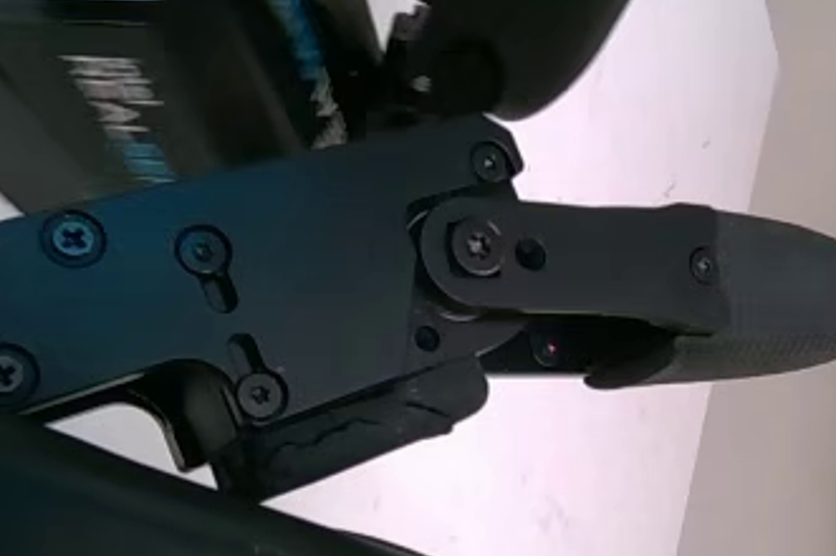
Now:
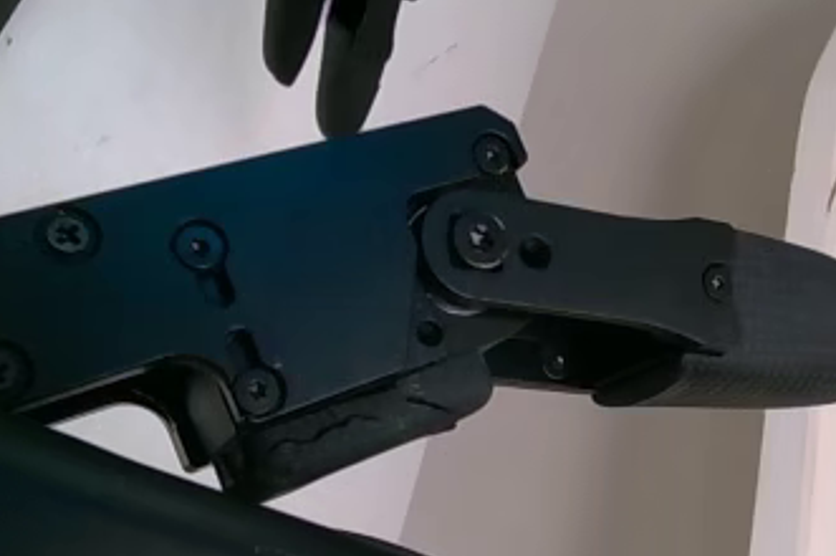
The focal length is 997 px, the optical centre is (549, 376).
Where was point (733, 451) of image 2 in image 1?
out of view
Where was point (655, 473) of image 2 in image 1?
out of view
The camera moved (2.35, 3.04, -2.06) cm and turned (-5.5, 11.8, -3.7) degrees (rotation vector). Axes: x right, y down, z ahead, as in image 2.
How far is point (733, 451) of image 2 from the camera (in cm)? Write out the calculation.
Match in image 1: out of view, so can't triangulate
Depth by eye ≈ 84.8 cm
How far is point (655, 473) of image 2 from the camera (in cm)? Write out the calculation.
Match in image 1: out of view, so can't triangulate
Depth by eye ≈ 85.1 cm
